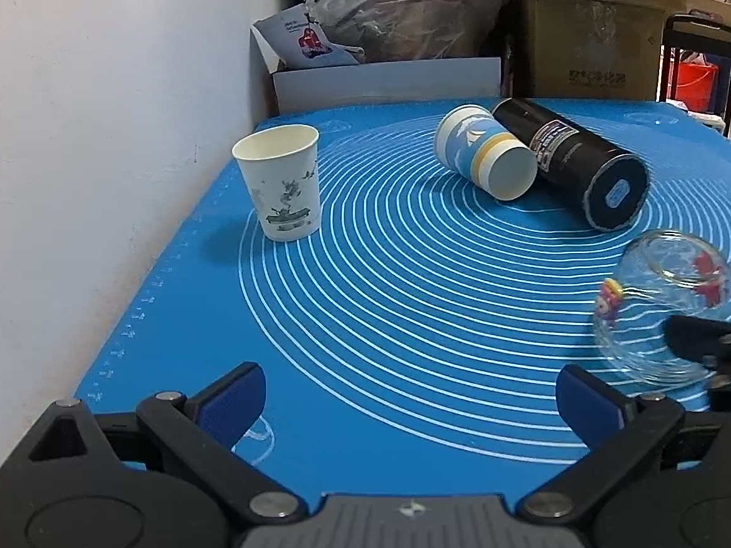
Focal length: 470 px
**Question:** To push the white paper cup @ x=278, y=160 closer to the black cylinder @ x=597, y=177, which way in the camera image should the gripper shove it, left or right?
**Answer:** right

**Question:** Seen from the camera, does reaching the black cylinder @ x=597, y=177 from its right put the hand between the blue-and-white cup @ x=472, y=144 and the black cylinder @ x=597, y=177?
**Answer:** no

